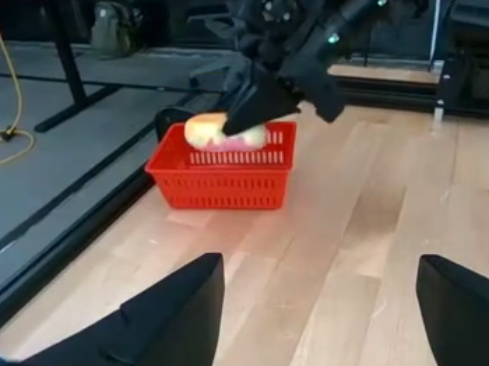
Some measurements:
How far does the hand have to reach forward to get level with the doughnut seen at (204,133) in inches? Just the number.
14
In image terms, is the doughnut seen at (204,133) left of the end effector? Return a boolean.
True
